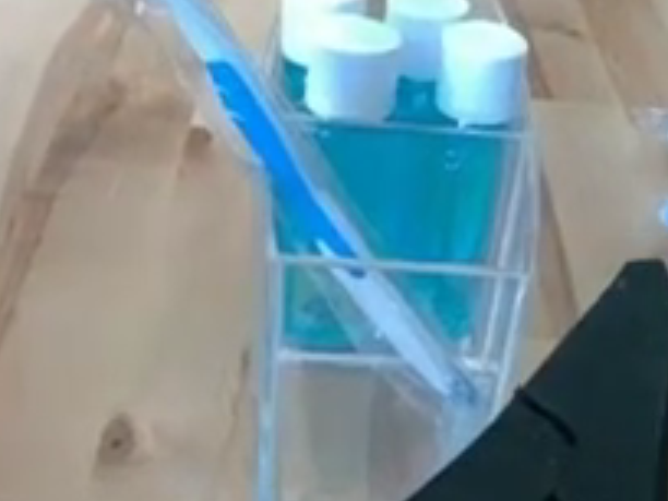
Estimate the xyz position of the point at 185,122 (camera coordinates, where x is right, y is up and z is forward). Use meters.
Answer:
(-0.060, 0.055, 0.468)

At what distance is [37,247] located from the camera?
388 millimetres

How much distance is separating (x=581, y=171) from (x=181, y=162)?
0.16 m

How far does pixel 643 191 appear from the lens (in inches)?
17.14

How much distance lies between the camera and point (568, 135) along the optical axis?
476 millimetres

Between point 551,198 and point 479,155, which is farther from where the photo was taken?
point 551,198

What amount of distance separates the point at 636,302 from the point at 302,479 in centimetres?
21.6

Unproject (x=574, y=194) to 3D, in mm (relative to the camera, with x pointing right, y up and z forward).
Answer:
(99, 22, 431)

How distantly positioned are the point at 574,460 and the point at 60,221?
13.90 inches

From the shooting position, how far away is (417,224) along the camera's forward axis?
0.30 m

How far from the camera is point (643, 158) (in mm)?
461

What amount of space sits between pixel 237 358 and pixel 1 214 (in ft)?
0.38

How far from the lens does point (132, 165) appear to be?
437 millimetres

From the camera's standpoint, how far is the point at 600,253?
395 mm

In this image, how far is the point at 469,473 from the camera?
0.07 metres

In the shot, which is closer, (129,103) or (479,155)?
(479,155)
